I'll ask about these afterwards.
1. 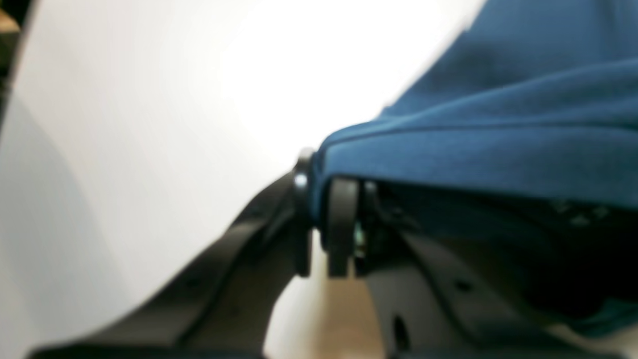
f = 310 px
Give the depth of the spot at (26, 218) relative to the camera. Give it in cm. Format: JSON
{"estimate_cm": 23.3}
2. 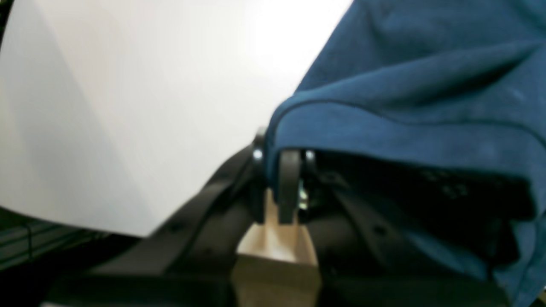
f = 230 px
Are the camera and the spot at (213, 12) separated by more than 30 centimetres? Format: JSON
{"estimate": false}
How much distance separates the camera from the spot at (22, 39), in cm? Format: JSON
{"estimate_cm": 18.5}
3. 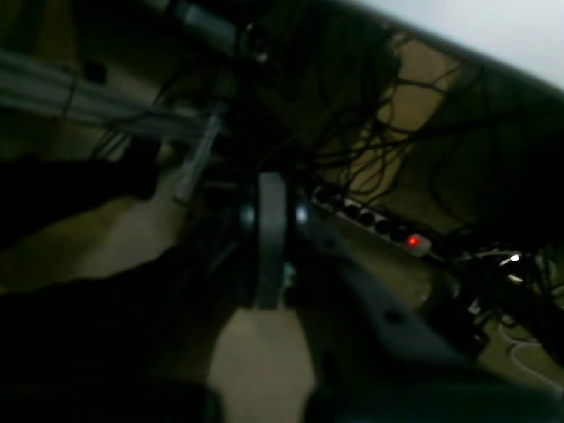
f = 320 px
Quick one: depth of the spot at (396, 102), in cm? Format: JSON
{"estimate_cm": 85.2}
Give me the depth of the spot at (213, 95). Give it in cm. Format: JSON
{"estimate_cm": 90.8}
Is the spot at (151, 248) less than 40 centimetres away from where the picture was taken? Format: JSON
{"estimate": false}
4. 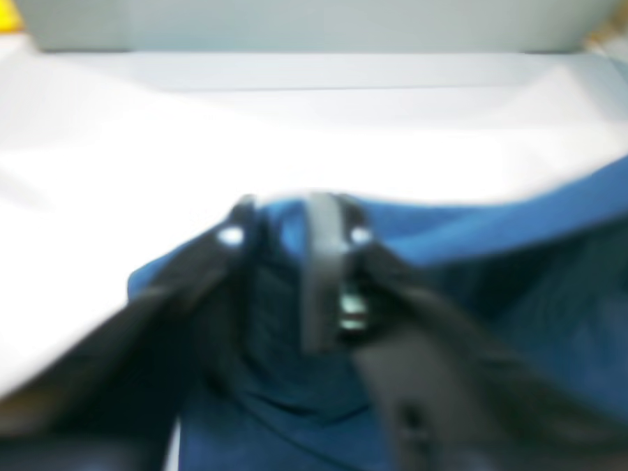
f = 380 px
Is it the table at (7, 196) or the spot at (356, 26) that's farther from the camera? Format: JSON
{"estimate": "spot at (356, 26)"}
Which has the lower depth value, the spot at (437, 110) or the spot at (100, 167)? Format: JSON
{"estimate": "spot at (100, 167)"}
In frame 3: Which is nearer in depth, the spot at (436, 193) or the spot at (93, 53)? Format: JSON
{"estimate": "spot at (436, 193)"}
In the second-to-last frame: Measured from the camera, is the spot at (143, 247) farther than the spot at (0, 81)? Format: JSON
{"estimate": true}
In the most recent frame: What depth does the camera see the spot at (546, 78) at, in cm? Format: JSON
{"estimate_cm": 56.3}
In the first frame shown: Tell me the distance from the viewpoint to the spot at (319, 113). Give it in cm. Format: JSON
{"estimate_cm": 22.6}
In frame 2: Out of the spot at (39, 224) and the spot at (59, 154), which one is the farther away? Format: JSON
{"estimate": "spot at (39, 224)"}
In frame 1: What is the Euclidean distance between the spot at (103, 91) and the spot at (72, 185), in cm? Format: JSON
{"estimate_cm": 7.8}
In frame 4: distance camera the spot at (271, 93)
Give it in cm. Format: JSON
{"estimate_cm": 45.5}
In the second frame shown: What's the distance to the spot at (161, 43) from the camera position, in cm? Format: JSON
{"estimate_cm": 16.4}
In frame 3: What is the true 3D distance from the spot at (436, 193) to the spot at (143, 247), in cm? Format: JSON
{"estimate_cm": 90.5}
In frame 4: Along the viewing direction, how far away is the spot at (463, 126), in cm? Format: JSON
{"estimate_cm": 49.0}
